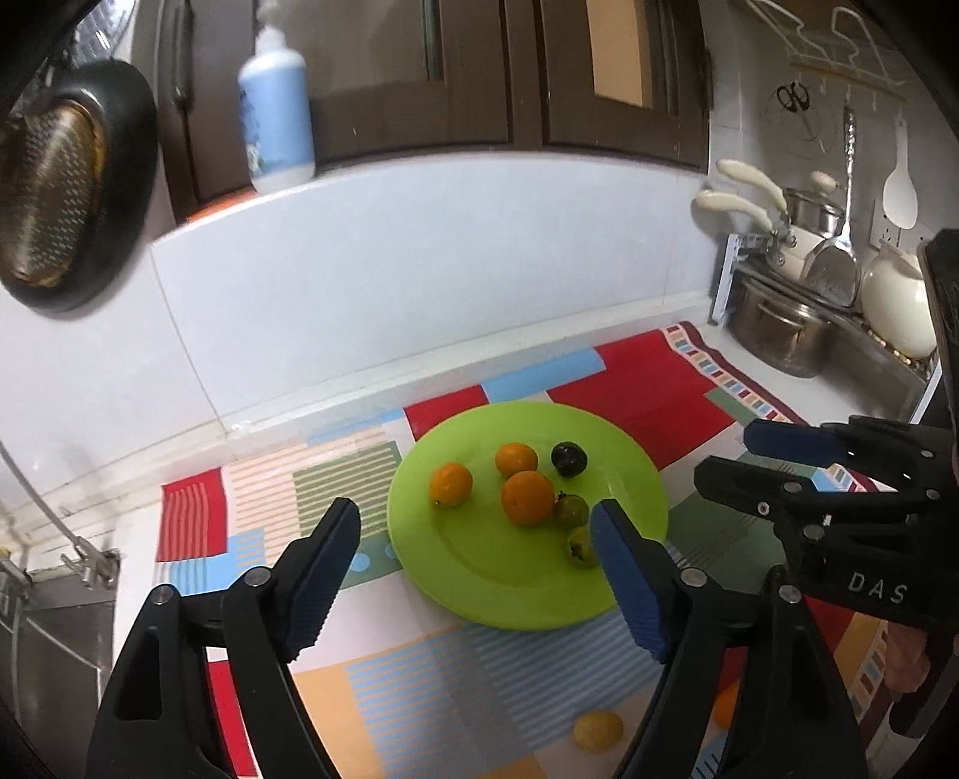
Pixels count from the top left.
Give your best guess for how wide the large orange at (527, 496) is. 1.5in
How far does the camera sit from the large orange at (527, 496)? 10.0in
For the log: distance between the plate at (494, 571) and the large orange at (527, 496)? 2.3in
